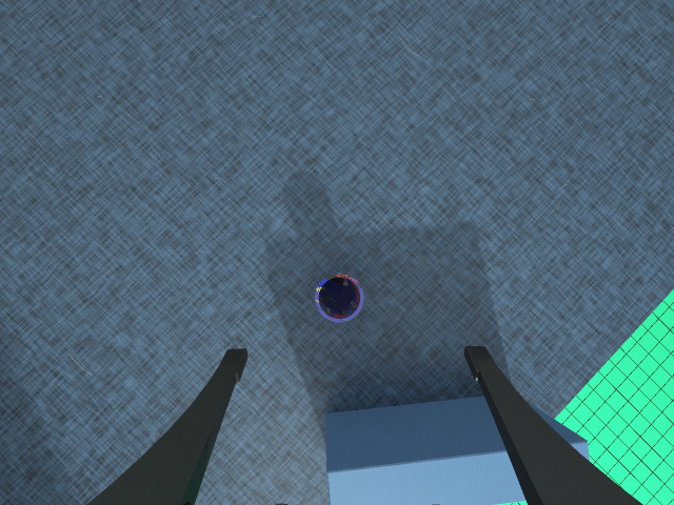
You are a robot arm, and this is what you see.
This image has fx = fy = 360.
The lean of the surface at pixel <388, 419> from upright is 0°.
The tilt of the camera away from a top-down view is 3°.
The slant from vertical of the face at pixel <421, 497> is 90°.
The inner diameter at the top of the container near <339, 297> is 1.2 inches.
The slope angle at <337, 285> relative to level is 0°.
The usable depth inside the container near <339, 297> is 1.7 inches.
